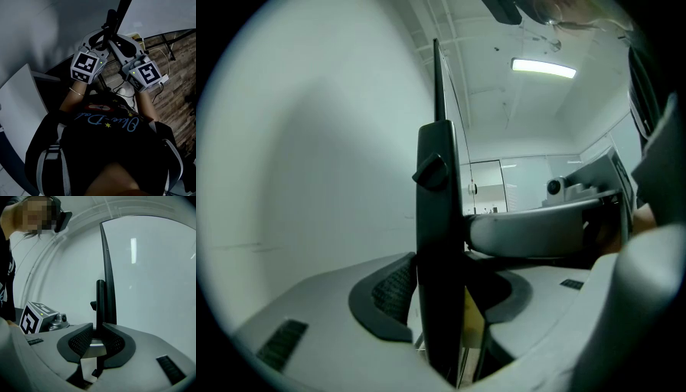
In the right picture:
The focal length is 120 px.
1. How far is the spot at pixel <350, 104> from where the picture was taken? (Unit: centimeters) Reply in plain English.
The spot at pixel <350, 104> has a depth from the camera of 33.6cm.
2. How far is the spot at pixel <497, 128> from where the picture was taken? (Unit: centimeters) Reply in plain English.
The spot at pixel <497, 128> has a depth from the camera of 261.0cm.
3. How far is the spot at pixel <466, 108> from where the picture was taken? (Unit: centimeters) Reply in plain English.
The spot at pixel <466, 108> has a depth from the camera of 214.2cm.
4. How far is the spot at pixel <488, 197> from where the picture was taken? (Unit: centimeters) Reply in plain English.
The spot at pixel <488, 197> has a depth from the camera of 256.5cm.
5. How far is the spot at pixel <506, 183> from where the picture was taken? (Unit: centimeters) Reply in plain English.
The spot at pixel <506, 183> has a depth from the camera of 241.5cm.
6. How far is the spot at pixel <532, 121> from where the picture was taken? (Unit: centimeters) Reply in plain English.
The spot at pixel <532, 121> has a depth from the camera of 232.9cm.
